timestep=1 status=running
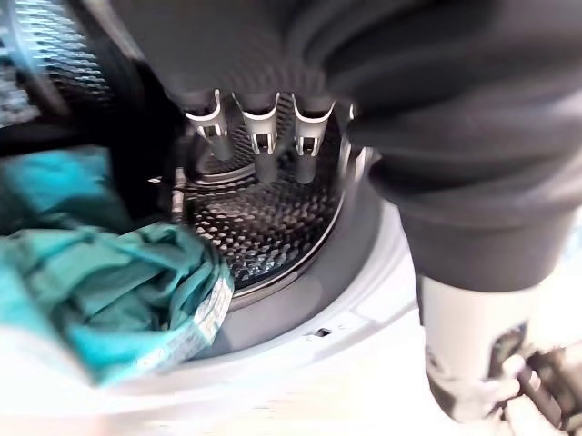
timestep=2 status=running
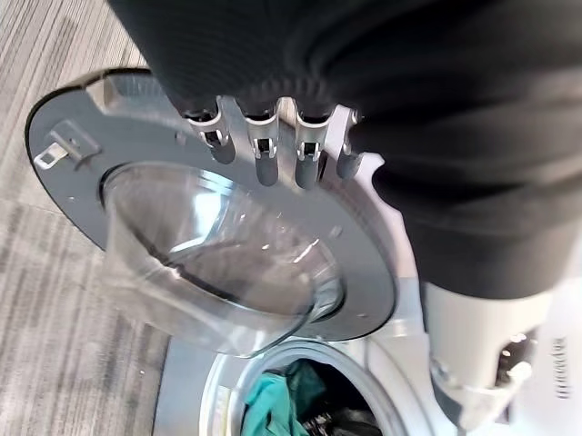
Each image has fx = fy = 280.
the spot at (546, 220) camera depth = 53mm
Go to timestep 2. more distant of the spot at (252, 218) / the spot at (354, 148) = the spot at (252, 218)
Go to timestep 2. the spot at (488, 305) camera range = 68mm
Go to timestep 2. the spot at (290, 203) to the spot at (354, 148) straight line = 142mm
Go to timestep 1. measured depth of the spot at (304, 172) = 185mm
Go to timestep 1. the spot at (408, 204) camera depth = 74mm
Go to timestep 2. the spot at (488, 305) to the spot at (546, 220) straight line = 25mm
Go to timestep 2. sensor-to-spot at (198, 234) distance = 266mm
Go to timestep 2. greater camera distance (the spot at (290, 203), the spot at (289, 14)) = the spot at (290, 203)
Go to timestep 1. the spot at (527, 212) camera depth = 61mm
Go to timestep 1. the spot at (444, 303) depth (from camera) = 128mm
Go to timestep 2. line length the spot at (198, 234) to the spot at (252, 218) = 62mm
